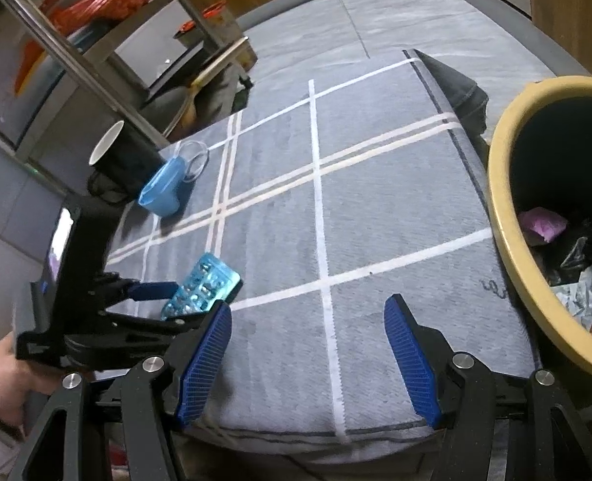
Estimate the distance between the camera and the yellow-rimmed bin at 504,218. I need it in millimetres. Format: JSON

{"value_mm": 149}

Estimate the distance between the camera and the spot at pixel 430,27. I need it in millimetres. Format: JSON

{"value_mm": 693}

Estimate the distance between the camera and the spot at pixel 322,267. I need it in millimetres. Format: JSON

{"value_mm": 238}

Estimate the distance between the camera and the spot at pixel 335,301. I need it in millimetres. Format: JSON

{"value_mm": 219}

